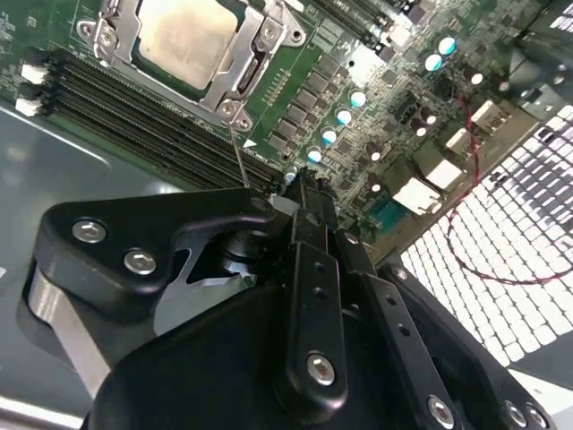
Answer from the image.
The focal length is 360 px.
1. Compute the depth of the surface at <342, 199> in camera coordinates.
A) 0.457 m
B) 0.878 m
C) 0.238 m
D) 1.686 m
C
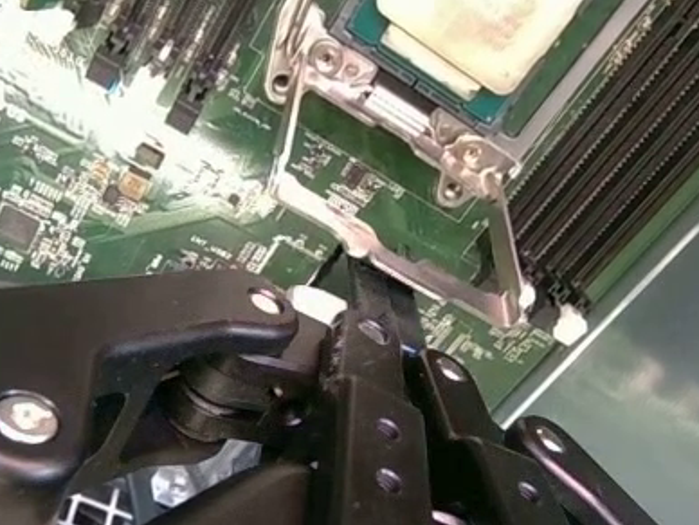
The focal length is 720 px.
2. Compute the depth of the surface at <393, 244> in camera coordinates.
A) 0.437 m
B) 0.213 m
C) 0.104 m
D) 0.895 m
B
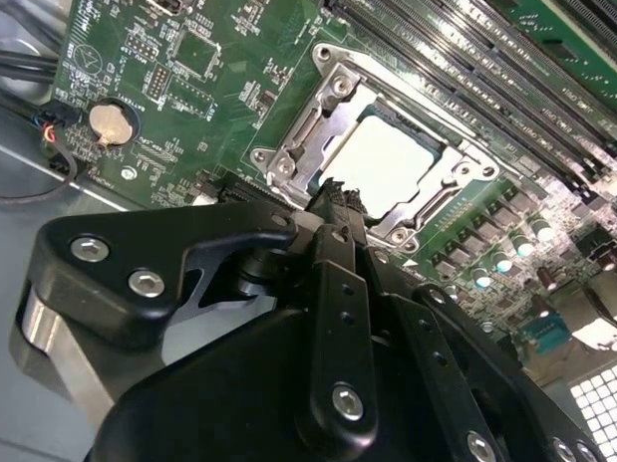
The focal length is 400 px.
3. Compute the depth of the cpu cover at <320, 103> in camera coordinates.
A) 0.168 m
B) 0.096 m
A
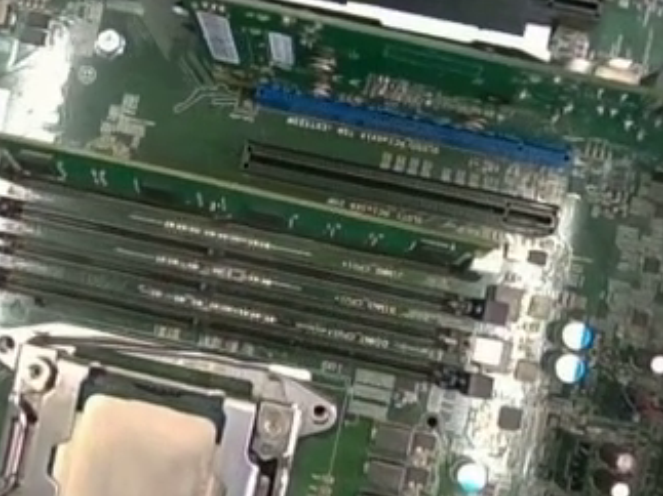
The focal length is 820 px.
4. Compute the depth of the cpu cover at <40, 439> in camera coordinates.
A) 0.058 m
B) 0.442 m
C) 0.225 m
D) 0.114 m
C
